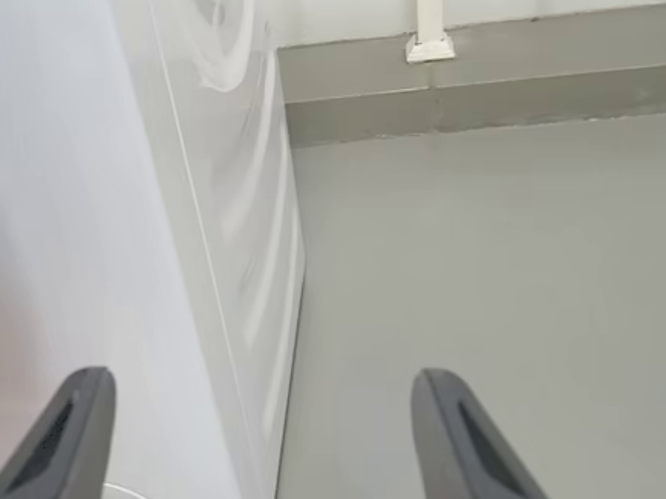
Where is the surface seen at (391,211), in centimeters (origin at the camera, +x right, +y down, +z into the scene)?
(7.7, -5.0, 107.0)

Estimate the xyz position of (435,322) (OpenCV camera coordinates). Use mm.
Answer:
(111, 81, 849)

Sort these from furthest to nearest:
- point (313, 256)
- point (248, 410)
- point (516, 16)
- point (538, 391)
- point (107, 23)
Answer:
1. point (516, 16)
2. point (313, 256)
3. point (538, 391)
4. point (248, 410)
5. point (107, 23)

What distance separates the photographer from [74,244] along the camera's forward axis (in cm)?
39.0

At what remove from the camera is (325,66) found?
131.2 centimetres

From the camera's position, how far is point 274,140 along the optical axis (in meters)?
0.746

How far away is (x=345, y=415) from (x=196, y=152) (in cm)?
37.1

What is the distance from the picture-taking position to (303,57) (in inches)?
53.75

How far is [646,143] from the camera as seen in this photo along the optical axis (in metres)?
1.161

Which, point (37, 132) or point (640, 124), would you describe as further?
point (640, 124)

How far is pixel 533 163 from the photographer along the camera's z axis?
1.144m

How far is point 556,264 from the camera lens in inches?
36.33

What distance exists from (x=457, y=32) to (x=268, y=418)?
953 mm

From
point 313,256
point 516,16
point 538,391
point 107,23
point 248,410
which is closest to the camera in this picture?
point 107,23

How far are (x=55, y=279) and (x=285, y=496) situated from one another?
1.097 feet

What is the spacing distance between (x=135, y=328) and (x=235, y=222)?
0.138 meters

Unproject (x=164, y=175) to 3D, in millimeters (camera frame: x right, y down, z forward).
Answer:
(-86, -38, 381)

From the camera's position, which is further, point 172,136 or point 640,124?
point 640,124

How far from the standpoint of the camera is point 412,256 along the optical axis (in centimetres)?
96.3

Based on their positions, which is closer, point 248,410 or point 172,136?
point 172,136

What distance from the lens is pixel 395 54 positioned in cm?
132.7

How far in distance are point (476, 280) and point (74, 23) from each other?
0.655 metres

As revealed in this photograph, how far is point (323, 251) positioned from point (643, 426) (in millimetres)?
451
